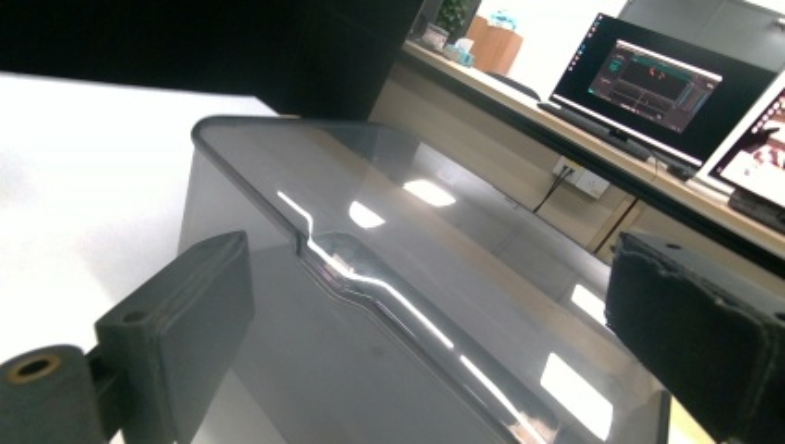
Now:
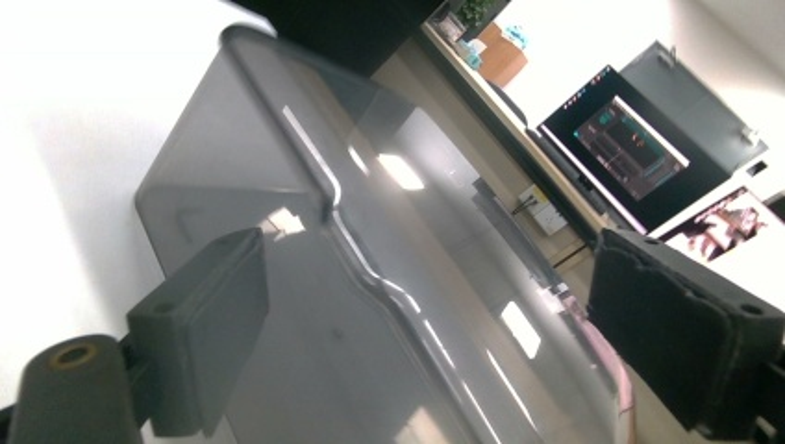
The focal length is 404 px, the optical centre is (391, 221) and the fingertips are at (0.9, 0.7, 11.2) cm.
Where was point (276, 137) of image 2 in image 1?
[256, 201]
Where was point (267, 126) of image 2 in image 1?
[247, 195]
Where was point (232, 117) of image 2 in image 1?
[220, 196]
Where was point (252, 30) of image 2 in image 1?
[221, 117]
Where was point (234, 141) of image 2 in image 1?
[228, 215]
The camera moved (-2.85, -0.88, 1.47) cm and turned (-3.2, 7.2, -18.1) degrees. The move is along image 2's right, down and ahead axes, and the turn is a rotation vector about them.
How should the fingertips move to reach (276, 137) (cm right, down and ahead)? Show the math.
In image 1: (256, 201)
Lens distortion: small
With the camera's turn undone = (256, 201) rotated by (3.2, -7.2, 18.1) degrees = (214, 125)
Parallax in x = 214 − 276 = -62 px
Pixels from centre = 214 − 391 = -177 px
Depth = (focal length × move right − pixels from centre × move ahead) ÷ parallax = (404 × (-2.85) − (-177) × 1.47) ÷ (-62) = (-1151.4 − (-260.19)) ÷ (-62) = -891.21 ÷ (-62) = 14.4 cm
Right of the camera = (x − centre x) × depth ÷ focal length = (276 − 391) × 14.4 ÷ 404 = -4.1 cm
Down from the camera = (y − centre y) × depth ÷ focal length = (137 − 221) × 14.4 ÷ 404 = -3.0 cm
From the fingertips = (right, down, depth) − fingertips = (-4.1, -3.0, 14.4) − (0.9, 0.7, 11.2) = (-5.0, -3.7, 3.2) cm
Between the fingers? no
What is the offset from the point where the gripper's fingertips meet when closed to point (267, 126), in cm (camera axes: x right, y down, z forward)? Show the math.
In image 1: (247, 195)
Lens distortion: small
With the camera's turn undone = (247, 195) rotated by (3.2, -7.2, 18.1) degrees = (206, 116)
Parallax in x = 206 − 267 = -61 px
Pixels from centre = 206 − 391 = -185 px
Depth = (focal length × move right − pixels from centre × move ahead) ÷ parallax = (404 × (-2.85) − (-185) × 1.47) ÷ (-61) = (-1151.4 − (-271.95)) ÷ (-61) = -879.45 ÷ (-61) = 14.4 cm
Right of the camera = (x − centre x) × depth ÷ focal length = (267 − 391) × 14.4 ÷ 404 = -4.4 cm
Down from the camera = (y − centre y) × depth ÷ focal length = (126 − 221) × 14.4 ÷ 404 = -3.4 cm
From the fingertips = (right, down, depth) − fingertips = (-4.4, -3.4, 14.4) − (0.9, 0.7, 11.2) = (-5.3, -4.1, 3.2) cm
Between the fingers? no
